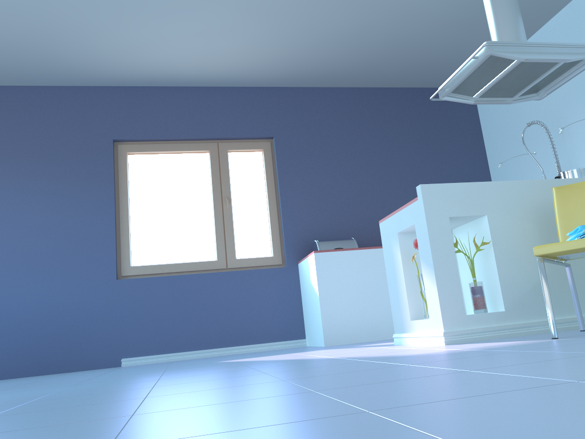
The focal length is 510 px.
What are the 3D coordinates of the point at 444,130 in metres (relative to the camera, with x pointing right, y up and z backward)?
(1.58, 0.93, -5.28)

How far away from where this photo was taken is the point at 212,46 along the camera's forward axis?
419 cm

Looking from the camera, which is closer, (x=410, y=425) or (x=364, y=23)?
(x=410, y=425)

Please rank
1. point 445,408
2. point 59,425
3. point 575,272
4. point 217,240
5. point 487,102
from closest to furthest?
1. point 445,408
2. point 59,425
3. point 575,272
4. point 487,102
5. point 217,240

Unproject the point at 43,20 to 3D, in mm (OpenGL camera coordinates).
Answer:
(-1796, 1437, -3657)

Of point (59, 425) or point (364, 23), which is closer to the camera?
point (59, 425)

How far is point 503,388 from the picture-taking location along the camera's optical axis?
0.89 m

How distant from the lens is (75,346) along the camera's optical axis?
161 inches

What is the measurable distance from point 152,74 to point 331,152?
1811mm

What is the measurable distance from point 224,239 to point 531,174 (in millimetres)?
2879

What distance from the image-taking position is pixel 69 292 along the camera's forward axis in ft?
13.7

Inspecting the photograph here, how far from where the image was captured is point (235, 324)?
4387 millimetres

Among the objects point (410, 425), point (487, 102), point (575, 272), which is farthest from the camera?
point (487, 102)

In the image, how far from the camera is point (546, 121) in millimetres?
4435

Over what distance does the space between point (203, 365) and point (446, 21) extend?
3.31 metres

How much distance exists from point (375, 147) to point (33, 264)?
3.28 m

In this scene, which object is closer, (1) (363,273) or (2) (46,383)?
(2) (46,383)

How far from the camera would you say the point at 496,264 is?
8.41ft

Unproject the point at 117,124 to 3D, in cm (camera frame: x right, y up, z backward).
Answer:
(-159, 86, -459)

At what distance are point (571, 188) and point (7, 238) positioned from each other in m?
4.10

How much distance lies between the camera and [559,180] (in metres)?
2.76

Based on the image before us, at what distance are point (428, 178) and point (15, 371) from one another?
4.05 metres

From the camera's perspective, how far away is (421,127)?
523cm
